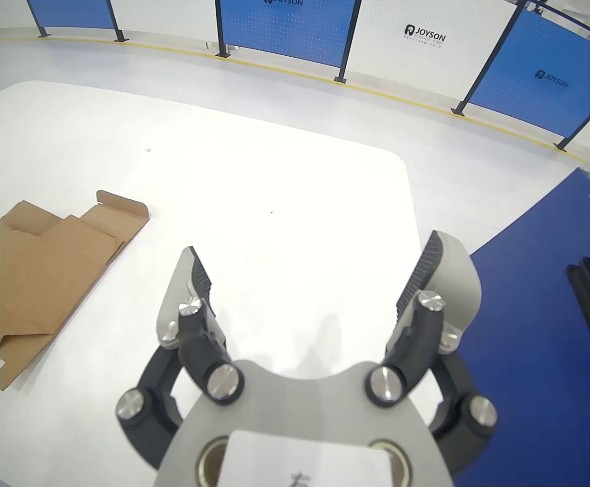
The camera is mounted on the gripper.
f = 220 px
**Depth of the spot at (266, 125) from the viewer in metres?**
0.49 metres

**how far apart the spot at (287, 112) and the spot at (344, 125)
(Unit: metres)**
0.55 metres

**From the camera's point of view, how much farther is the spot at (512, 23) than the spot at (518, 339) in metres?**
1.65 metres

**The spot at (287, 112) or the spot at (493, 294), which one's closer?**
The spot at (493, 294)

